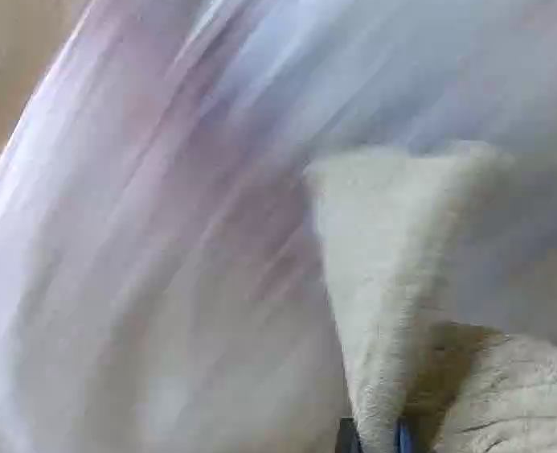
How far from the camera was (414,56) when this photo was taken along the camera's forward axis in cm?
23.3

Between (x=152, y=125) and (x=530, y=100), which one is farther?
(x=152, y=125)

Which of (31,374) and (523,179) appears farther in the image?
(31,374)

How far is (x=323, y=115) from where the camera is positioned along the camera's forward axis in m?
0.27

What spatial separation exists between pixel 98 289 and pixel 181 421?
127 millimetres

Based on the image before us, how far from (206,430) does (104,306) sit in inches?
5.01

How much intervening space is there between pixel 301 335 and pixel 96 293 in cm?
15.7

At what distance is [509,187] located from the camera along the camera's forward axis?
9.60 inches

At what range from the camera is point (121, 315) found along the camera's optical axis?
35.5cm

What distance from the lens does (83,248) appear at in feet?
1.11

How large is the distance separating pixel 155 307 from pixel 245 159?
13.1cm

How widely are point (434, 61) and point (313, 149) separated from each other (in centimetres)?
8.3

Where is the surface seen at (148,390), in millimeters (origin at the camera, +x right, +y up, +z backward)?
(-110, -128, -381)

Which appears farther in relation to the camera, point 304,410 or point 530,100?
point 304,410

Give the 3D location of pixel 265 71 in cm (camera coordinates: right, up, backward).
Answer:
(-1.0, 8.7, -27.0)

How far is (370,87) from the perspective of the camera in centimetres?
24.9

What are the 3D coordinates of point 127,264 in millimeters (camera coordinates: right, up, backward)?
(-107, -23, -338)

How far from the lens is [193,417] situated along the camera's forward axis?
14.69 inches

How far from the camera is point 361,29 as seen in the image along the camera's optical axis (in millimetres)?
239

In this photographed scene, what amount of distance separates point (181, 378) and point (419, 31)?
293 mm

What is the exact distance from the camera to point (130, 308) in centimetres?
35.2
